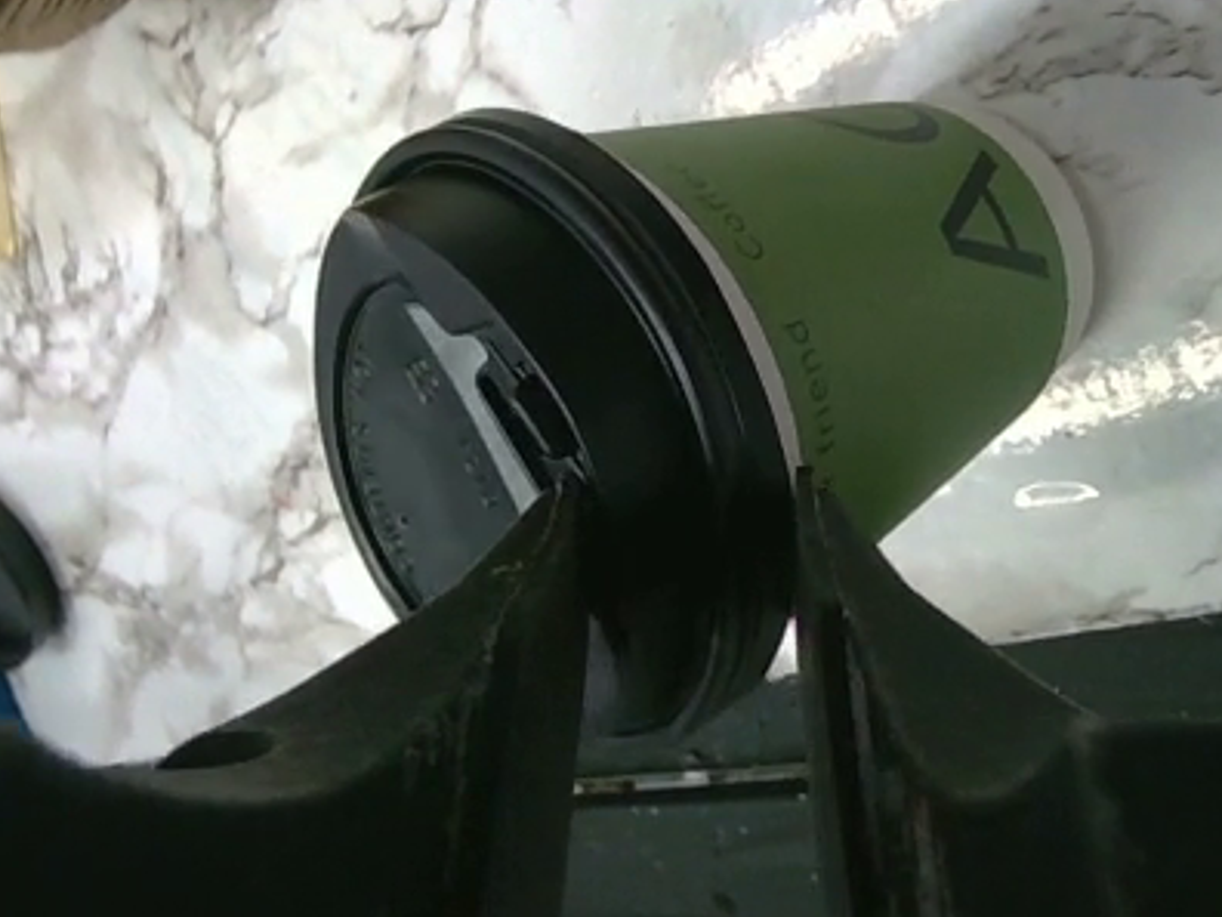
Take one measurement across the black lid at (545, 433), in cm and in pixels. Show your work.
Real size ≈ 8.2 cm
Endpoints: (402, 146), (689, 721)
Size in pixels = √((689 - 402)² + (721 - 146)²) = 643 px
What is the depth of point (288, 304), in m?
0.38
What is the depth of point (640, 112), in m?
0.28
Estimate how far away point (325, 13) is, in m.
0.33
